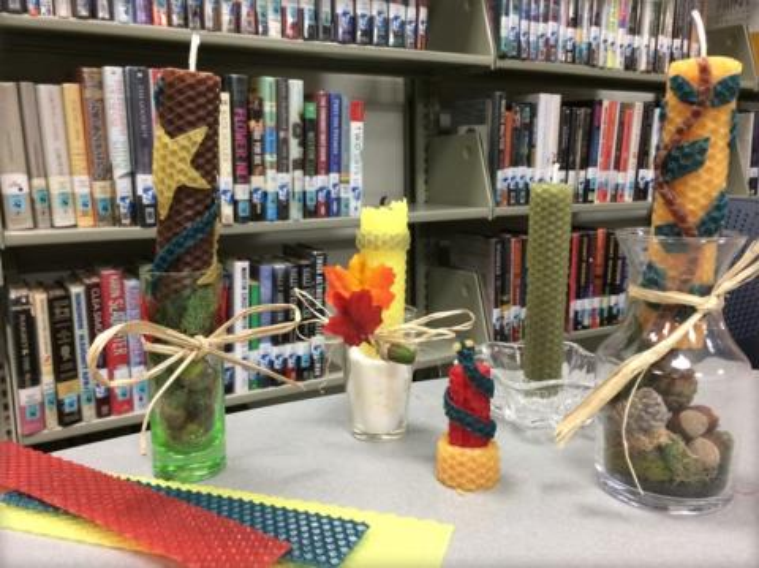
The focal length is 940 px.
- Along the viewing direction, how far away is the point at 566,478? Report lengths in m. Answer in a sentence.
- The point at 566,478 sits about 0.71 m away.
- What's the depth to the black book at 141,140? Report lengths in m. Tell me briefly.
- 1.25 m, roughly.
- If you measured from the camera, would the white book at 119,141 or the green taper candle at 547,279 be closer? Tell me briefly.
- The green taper candle, by the look of it.
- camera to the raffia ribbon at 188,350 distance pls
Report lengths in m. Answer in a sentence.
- It's roughly 0.68 m from the lens.
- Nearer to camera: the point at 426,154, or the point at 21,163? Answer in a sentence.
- The closer one is the point at 21,163.
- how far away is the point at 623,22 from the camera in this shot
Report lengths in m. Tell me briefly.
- Somewhere near 1.69 m.
